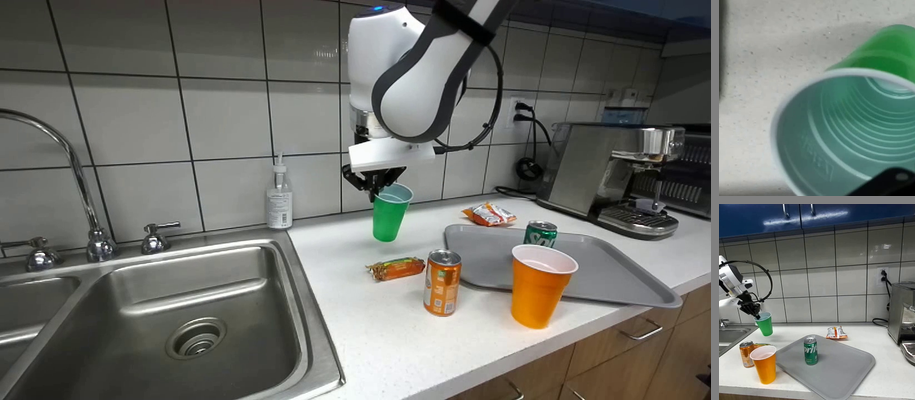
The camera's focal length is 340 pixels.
please estimate depth for the green cup at column 871, row 115
(1) 5.8 centimeters
(2) 23.1 centimeters
(3) 46.4 centimeters
(4) 11.5 centimeters
2
So how far away from us is the surface at column 887, row 178 in this picture?
(1) 7.6 centimeters
(2) 11.3 centimeters
2
How much farther away does the surface at column 738, row 195 sit than the surface at column 730, row 52?
(1) 19.8 centimeters
(2) 11.4 centimeters
1
Work out how far the surface at column 778, row 174 is from the camera's viewpoint.
(1) 178.0 centimeters
(2) 49.7 centimeters
(3) 26.2 centimeters
(4) 94.0 centimeters
2
What distance is the surface at column 748, row 42 from the camera at?
(1) 3.3 centimeters
(2) 15.9 centimeters
(3) 7.3 centimeters
(4) 34.9 centimeters
4
Based on this photo, what's the distance between the surface at column 782, row 91 and the green cup at column 871, row 115?
(1) 28.0 centimeters
(2) 16.9 centimeters
2
How far is it from the surface at column 778, row 174 over to the surface at column 730, row 52?
(1) 11.9 centimeters
(2) 20.5 centimeters
(3) 35.4 centimeters
2
Where along the depth axis is the surface at column 810, row 21, counting from the camera?
(1) 31.4 centimeters
(2) 17.8 centimeters
1
